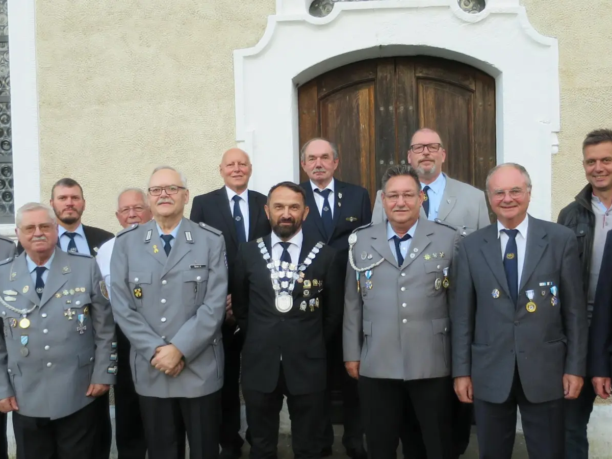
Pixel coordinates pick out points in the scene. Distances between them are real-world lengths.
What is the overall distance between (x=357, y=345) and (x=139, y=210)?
1.70m

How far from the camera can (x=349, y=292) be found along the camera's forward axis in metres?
3.86

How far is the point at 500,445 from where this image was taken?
349 cm

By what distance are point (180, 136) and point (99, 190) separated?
70 cm

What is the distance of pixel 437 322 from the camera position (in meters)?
3.65

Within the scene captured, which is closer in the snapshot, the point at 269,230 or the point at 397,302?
the point at 397,302

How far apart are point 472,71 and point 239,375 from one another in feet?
8.70

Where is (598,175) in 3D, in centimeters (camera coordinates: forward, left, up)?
(377, -151, 28)

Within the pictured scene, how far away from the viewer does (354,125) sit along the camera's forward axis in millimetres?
5334

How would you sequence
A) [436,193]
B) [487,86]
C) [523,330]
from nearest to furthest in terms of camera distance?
[523,330]
[436,193]
[487,86]

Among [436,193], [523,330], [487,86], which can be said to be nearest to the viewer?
[523,330]

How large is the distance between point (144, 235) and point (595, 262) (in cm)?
235

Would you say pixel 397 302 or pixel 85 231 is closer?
pixel 397 302

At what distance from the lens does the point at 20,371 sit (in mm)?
3692

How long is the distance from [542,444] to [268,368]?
1.39 metres

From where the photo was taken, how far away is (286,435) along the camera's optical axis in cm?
515

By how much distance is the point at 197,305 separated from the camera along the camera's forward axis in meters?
3.75

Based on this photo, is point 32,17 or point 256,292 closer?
point 256,292

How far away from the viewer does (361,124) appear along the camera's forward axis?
5.33 m

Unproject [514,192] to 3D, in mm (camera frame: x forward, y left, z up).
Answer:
(3437, -977, 175)

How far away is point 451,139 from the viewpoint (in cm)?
524

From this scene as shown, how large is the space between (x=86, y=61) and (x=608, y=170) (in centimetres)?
357

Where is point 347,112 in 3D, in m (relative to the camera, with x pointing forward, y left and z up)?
(5.33, -0.30, 0.84)
